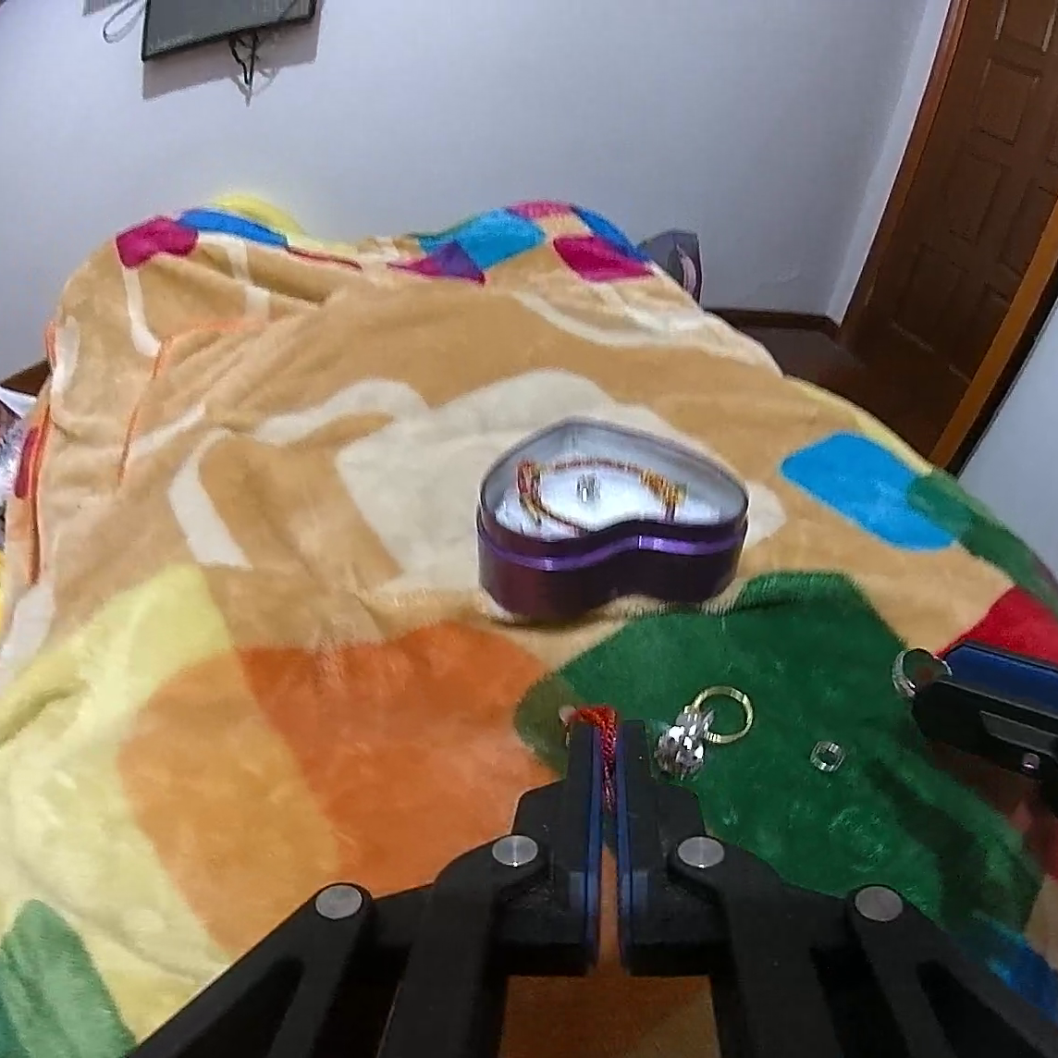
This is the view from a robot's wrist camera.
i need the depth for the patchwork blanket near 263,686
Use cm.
roughly 13.7 centimeters
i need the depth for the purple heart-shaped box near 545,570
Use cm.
roughly 18.1 centimeters
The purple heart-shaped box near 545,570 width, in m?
roughly 0.092 meters
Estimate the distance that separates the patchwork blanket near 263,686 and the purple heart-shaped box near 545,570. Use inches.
roughly 3.7 inches
